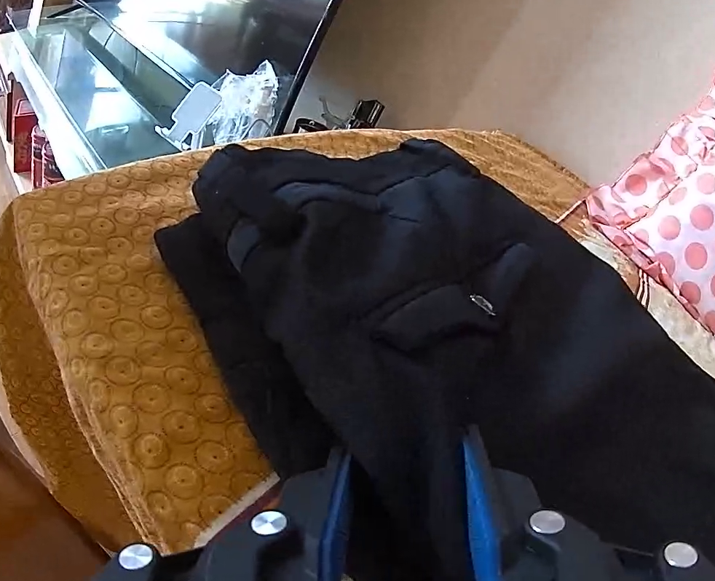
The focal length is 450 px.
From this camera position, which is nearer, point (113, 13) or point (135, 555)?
point (135, 555)

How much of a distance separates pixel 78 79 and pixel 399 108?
76.7 centimetres

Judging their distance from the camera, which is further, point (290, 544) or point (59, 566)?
point (59, 566)

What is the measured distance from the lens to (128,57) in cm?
88.2

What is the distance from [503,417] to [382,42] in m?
0.709

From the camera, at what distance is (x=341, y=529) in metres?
0.081

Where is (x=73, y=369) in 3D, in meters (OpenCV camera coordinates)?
(-0.091, 0.023, 0.121)

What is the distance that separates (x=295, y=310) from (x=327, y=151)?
16.9 cm

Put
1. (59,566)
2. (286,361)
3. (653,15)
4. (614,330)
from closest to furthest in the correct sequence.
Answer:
(286,361)
(614,330)
(59,566)
(653,15)

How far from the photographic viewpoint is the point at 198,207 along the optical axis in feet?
0.622

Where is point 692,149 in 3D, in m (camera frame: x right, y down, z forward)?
(0.385, -0.178, 0.399)

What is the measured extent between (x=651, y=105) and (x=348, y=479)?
605 millimetres

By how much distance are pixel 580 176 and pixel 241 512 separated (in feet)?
1.969

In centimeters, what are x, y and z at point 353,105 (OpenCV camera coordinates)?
(-1.3, -32.5, 74.0)

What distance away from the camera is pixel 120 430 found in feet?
0.370

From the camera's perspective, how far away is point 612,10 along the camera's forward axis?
0.450 m

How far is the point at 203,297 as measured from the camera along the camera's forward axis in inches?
5.82

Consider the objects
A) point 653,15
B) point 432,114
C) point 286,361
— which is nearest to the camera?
point 286,361

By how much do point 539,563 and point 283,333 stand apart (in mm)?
98

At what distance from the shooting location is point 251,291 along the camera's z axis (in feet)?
0.486

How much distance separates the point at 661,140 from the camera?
43.6 centimetres

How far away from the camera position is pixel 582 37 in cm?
49.1

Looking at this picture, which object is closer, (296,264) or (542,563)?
(542,563)
